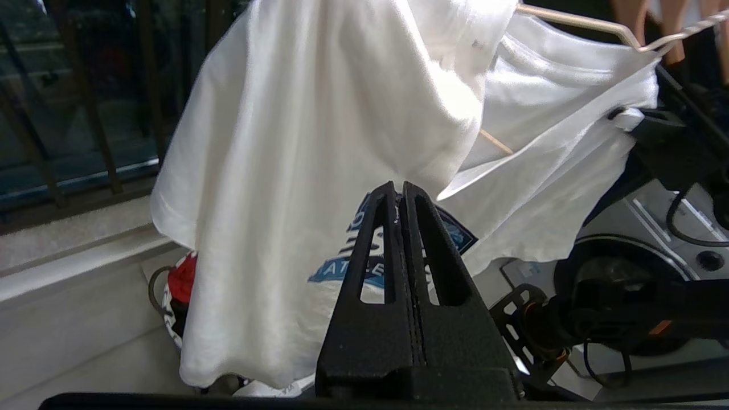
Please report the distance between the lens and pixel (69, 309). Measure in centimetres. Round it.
120 centimetres
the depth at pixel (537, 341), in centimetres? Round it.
66 centimetres
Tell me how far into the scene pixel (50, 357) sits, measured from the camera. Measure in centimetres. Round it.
112 centimetres
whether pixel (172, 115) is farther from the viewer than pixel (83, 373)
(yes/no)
no
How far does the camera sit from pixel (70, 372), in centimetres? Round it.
111 centimetres
